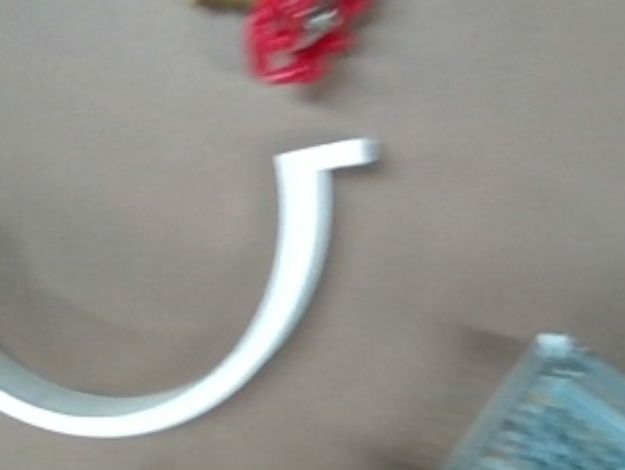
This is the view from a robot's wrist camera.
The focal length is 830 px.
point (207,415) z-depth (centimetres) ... 31
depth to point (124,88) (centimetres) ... 30
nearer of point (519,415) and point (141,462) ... point (519,415)
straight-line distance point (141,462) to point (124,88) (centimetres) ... 14
